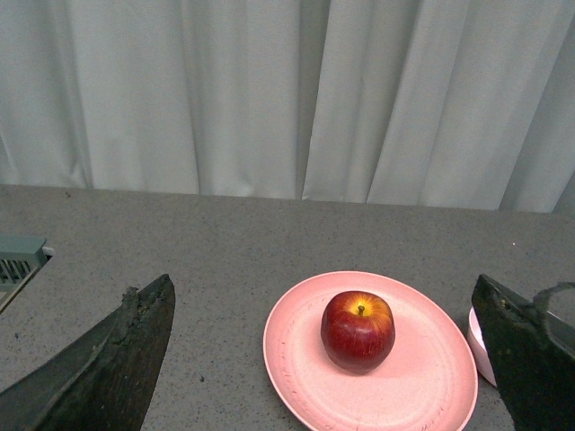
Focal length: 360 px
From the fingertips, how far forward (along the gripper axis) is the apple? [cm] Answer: 17 centimetres
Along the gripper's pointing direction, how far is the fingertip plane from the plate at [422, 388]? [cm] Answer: 16 centimetres
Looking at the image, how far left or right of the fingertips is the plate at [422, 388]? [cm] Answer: Right 13 centimetres
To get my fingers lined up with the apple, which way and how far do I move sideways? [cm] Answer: Right 6 centimetres
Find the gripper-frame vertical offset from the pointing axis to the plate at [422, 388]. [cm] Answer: Down 27 centimetres
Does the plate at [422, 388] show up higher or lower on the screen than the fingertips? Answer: Lower
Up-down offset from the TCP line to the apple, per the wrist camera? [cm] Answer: Down 20 centimetres
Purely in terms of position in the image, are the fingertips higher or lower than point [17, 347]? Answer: Higher
